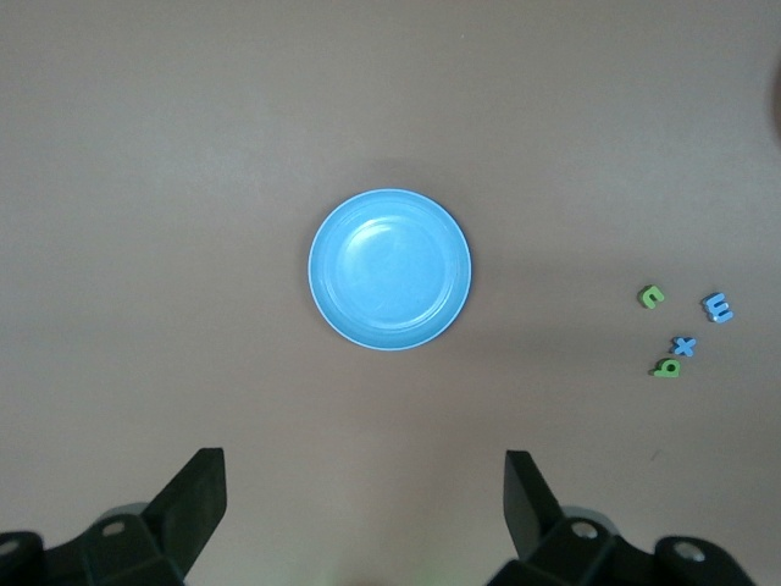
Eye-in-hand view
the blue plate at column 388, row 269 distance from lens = 600 millimeters
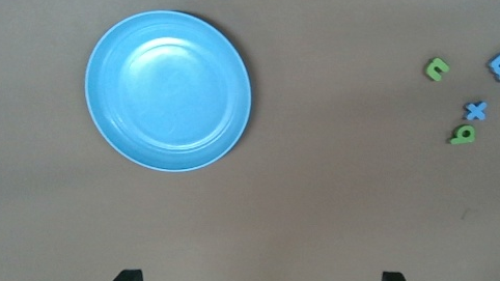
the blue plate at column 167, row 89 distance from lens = 506 millimeters
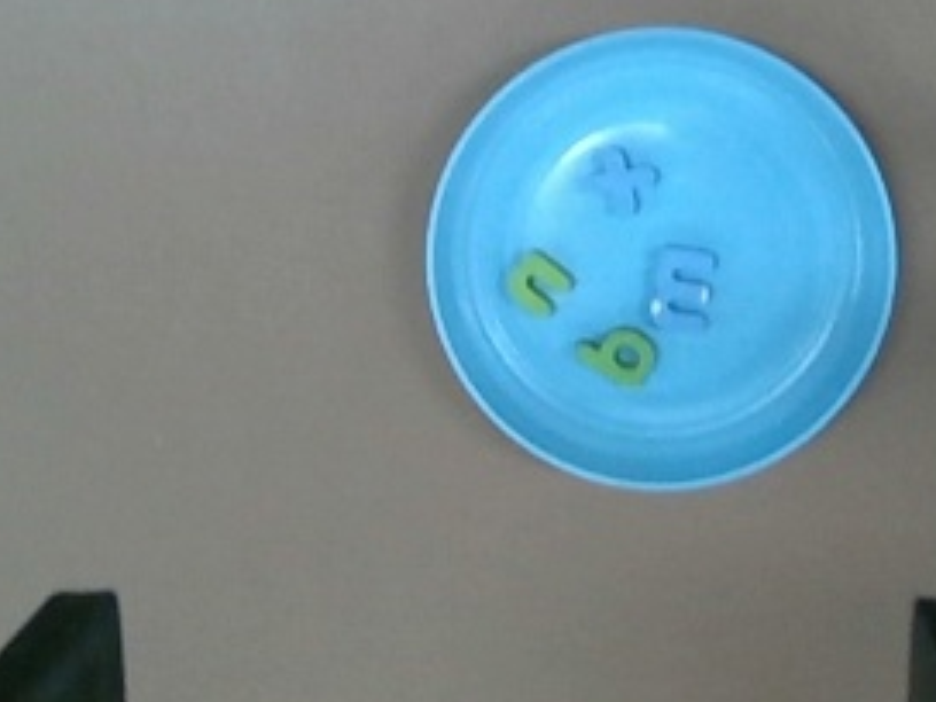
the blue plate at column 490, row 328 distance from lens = 591 millimeters
